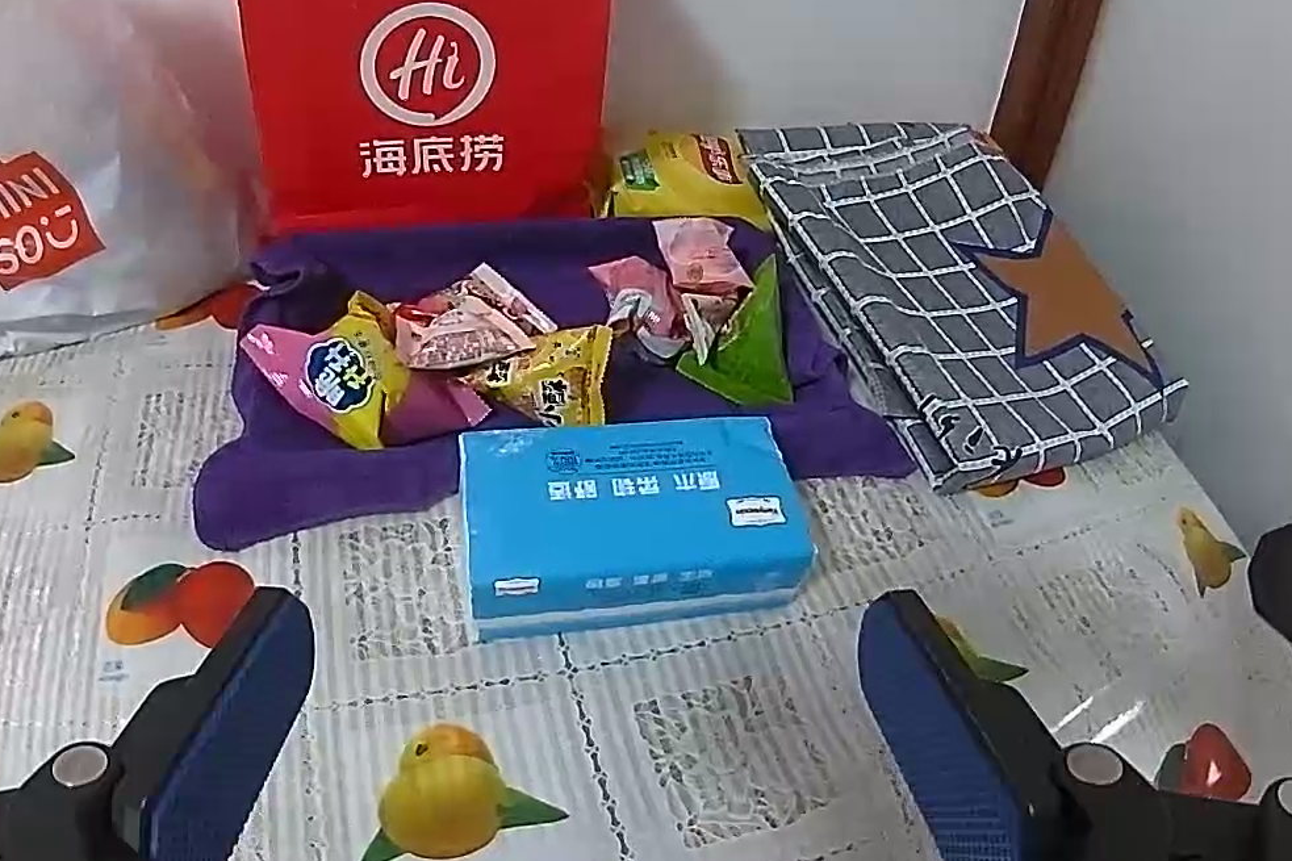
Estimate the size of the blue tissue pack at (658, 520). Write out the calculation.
True size ~ 15.2 cm
Edge pixels: (465, 537), (801, 508)
Size in pixels = sqrt((801 - 465)**2 + (537 - 508)**2) = 337 px
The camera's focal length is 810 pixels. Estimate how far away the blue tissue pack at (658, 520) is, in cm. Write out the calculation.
Depth = focal length * true size / size in pixels = 810 * 15.2 / 337 = 36.5 cm
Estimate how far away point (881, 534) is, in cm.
42.5
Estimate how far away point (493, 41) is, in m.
0.463
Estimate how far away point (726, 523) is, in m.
0.352
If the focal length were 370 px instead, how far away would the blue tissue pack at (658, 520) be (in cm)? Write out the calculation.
Depth = focal length * true size / size in pixels = 370 * 15.2 / 337 = 16.7 cm
